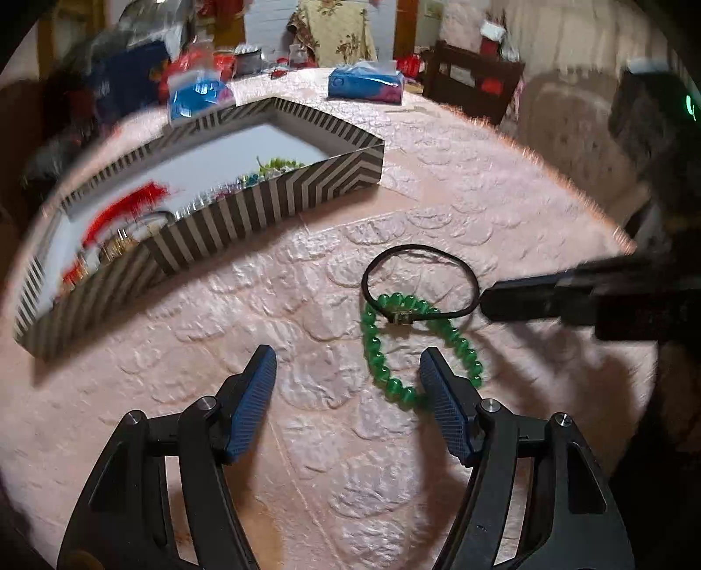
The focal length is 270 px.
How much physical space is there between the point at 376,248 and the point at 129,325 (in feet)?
0.551

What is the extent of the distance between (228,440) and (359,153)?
0.185 meters

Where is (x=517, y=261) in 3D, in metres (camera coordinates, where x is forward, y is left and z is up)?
(0.167, -0.124, 0.018)

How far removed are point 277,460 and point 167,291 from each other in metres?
0.121

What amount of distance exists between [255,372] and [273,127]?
31.2 cm

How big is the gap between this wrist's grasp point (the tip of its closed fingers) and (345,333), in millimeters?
12

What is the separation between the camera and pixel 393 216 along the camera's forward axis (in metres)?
0.188

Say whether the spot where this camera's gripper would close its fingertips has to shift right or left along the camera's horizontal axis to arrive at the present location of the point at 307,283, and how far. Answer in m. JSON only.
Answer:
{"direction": "left", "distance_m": 0.022}

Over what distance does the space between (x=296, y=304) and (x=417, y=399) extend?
0.078m

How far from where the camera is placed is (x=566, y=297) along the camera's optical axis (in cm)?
8.1

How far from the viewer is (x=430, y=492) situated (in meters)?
0.086

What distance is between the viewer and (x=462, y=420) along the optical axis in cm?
7.0

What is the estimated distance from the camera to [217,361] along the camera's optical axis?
12.1 centimetres

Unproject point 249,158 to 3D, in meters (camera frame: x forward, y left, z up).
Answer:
(0.242, 0.100, 0.132)

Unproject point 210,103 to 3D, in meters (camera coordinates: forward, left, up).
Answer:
(0.369, 0.253, 0.341)

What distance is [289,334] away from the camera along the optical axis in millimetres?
132

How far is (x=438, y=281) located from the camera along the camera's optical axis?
0.506 ft

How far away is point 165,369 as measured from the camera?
0.115 metres

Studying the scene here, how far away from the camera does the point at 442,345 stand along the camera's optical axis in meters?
0.129

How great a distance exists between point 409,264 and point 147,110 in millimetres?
895

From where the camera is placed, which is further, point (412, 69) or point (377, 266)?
point (412, 69)

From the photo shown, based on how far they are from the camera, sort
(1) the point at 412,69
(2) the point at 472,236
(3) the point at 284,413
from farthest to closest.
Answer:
(1) the point at 412,69, (2) the point at 472,236, (3) the point at 284,413

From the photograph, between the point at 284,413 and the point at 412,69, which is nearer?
the point at 284,413

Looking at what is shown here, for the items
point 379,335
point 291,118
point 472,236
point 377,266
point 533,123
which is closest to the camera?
point 379,335

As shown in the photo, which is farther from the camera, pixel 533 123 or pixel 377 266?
pixel 533 123

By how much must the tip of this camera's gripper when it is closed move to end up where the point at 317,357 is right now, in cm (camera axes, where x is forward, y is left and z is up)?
(-0.6, 1.4, 0.1)

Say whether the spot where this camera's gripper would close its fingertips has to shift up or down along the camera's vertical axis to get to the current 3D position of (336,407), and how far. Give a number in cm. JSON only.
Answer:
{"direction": "down", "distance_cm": 1.8}
